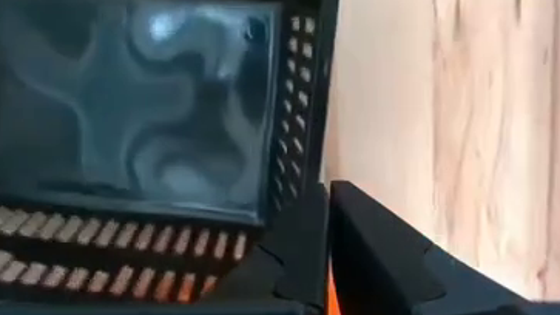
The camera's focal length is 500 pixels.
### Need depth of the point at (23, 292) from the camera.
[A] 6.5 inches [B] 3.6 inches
A

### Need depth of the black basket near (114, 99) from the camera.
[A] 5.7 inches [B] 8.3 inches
B

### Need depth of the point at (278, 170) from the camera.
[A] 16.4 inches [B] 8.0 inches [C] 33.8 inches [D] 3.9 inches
B

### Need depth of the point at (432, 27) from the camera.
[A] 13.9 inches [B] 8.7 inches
B

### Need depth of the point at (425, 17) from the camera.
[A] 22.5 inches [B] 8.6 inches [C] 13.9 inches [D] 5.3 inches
B

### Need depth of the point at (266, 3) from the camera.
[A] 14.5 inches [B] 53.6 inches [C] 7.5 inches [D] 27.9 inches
C

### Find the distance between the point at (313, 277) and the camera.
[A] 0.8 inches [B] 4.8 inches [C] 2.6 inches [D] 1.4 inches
C

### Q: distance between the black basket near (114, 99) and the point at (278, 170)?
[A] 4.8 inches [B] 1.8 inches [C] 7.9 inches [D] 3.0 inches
D

